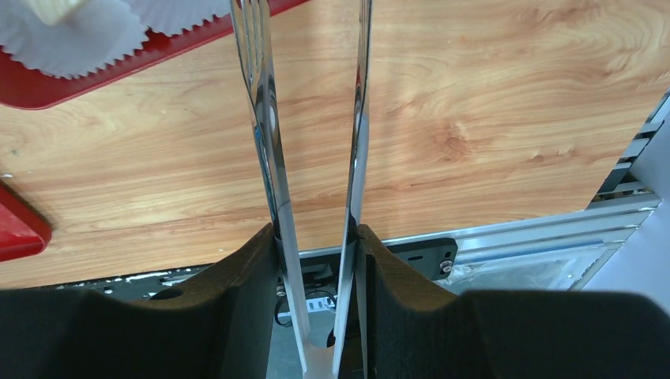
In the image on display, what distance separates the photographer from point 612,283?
0.43 metres

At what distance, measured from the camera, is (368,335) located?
0.10 meters

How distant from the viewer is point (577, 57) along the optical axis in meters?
0.22

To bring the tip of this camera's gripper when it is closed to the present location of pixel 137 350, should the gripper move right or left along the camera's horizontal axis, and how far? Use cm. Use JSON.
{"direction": "left", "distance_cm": 1.9}

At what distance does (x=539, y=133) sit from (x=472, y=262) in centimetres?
18.1

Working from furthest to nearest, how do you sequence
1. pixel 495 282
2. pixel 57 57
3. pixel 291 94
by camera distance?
1. pixel 495 282
2. pixel 291 94
3. pixel 57 57

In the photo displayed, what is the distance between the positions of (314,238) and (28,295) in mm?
296

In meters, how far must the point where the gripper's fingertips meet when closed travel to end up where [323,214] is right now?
0.15

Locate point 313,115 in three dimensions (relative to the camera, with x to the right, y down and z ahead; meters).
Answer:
(-0.013, -0.049, 0.231)

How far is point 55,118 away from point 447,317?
25.9cm

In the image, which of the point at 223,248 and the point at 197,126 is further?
the point at 223,248

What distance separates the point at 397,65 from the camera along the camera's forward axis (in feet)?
0.70

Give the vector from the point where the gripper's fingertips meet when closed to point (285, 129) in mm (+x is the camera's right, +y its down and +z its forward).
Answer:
(-26, -60, 87)

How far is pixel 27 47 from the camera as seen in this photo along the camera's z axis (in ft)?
0.52

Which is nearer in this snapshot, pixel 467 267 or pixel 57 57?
pixel 57 57

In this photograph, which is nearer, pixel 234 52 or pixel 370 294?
pixel 370 294

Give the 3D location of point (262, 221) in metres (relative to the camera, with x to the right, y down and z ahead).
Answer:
(-0.061, 0.030, 0.301)

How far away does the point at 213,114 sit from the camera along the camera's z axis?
0.22 metres

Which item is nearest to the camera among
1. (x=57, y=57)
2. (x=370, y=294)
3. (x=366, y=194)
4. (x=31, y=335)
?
(x=31, y=335)

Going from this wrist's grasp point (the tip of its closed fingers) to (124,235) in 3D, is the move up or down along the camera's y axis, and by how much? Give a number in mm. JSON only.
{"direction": "down", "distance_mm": 22}

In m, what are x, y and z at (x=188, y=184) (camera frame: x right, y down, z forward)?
(-0.111, -0.003, 0.261)

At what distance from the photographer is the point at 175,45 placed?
14.8 cm

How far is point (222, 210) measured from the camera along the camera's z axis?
0.28 metres

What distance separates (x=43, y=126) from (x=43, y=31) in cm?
7.6

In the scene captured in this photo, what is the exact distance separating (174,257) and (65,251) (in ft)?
0.30

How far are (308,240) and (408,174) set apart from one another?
11.7 cm

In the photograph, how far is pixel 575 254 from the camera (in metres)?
0.40
